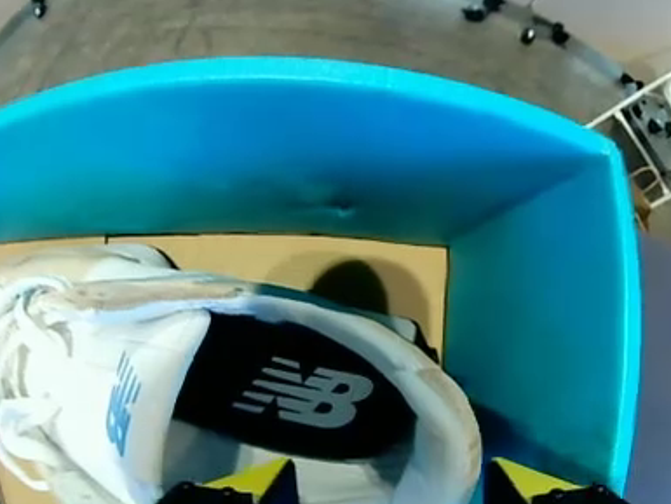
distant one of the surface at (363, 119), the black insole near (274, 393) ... The black insole near (274, 393).
